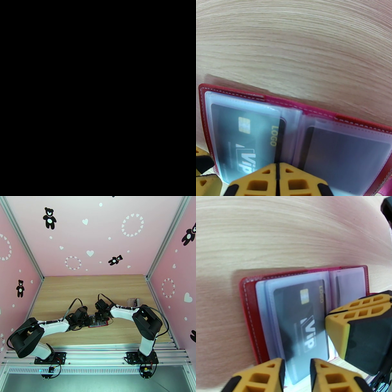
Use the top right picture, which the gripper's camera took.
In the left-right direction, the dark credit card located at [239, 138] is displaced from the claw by 2.8 centimetres left.
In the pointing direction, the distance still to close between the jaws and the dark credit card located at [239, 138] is 1.1 centimetres.
